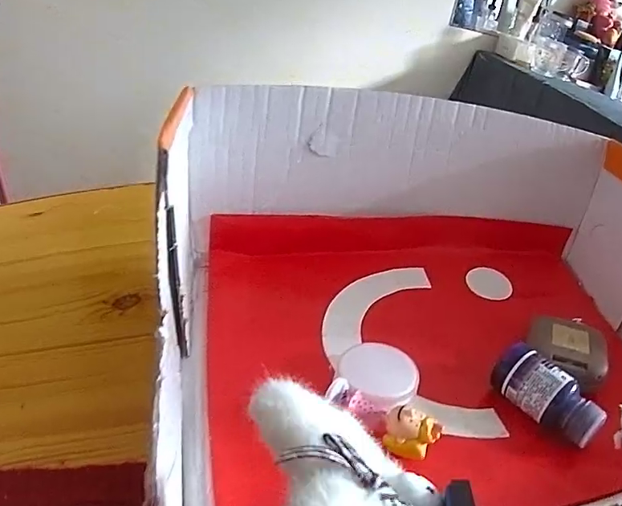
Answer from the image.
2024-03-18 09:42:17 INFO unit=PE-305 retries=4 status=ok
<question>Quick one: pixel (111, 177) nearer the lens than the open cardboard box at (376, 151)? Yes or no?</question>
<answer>no</answer>
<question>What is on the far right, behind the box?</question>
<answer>A dark table with glassware on it.</answer>
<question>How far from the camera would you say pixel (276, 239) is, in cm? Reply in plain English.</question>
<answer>Close to 31.3 centimetres.</answer>
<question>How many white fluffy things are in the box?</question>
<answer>One.</answer>
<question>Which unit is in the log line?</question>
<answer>PE-305.</answer>
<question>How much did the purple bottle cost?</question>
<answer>Can't tell from a photo.</answer>
